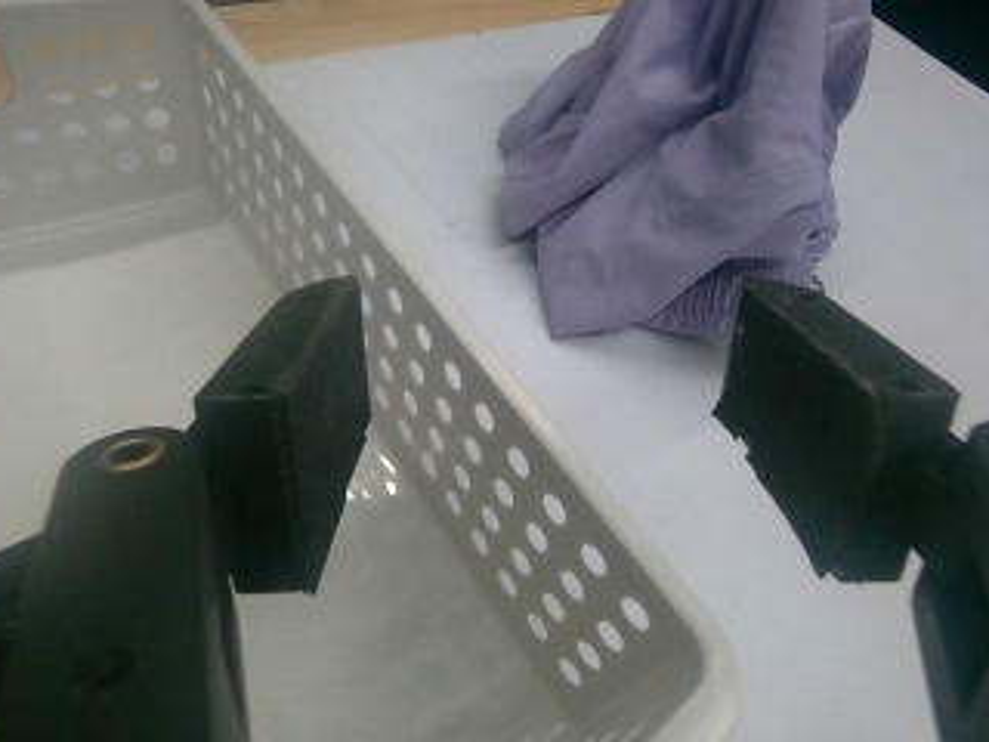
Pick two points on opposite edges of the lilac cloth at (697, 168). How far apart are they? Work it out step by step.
Physical size ≈ 14.5 cm
Edge pixels: (508, 168), (829, 168)
Apparent size = 829 - 508 = 321 px
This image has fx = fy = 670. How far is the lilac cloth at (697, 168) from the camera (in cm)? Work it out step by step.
Depth = focal length · physical size / apparent size = 670 · 14.5 / 321 = 30.3 cm
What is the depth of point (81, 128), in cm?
24.8
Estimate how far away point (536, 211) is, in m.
0.303
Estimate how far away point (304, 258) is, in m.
0.234
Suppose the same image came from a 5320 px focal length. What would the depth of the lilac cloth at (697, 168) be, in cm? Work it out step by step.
Depth = focal length · physical size / apparent size = 5320 · 14.5 / 321 = 240.3 cm
